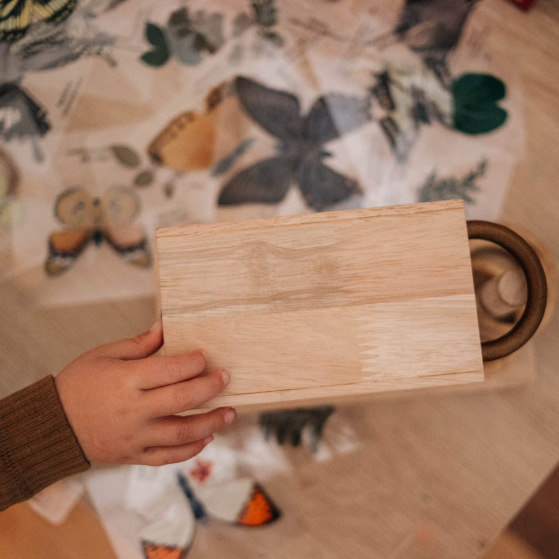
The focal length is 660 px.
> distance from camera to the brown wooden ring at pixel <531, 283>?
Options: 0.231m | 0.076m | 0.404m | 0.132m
0.404m
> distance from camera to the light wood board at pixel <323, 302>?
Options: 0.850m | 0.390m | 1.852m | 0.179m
0.390m
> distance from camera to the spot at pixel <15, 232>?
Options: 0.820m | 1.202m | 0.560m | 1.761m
0.560m
